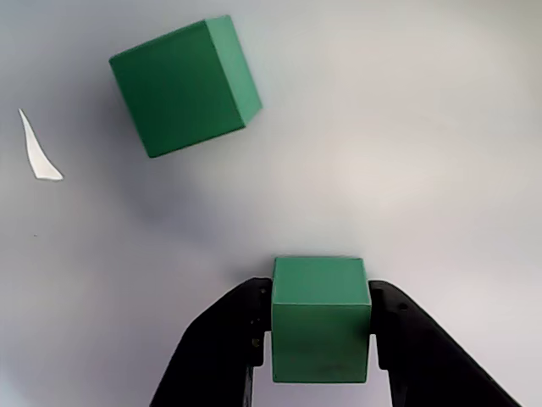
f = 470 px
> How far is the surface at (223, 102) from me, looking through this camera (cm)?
8.6
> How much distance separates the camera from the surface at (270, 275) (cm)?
12.8
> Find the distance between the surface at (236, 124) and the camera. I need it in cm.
8.7
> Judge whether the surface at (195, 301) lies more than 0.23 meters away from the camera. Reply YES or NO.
NO
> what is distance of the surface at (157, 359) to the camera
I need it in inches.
5.8
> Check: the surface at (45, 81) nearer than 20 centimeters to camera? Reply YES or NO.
YES
